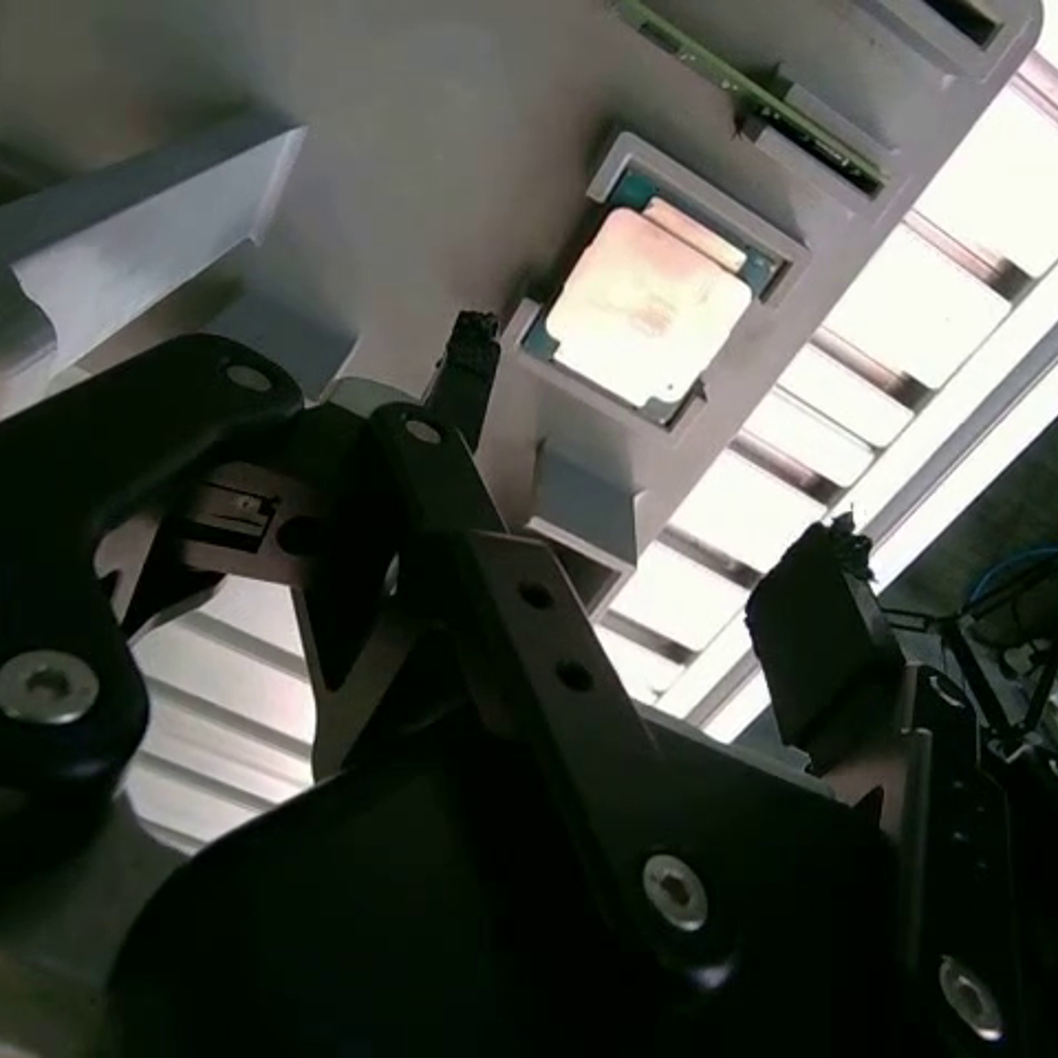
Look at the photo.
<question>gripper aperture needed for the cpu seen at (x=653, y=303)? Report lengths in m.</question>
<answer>~0.043 m</answer>
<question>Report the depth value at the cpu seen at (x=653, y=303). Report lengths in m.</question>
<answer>~0.224 m</answer>
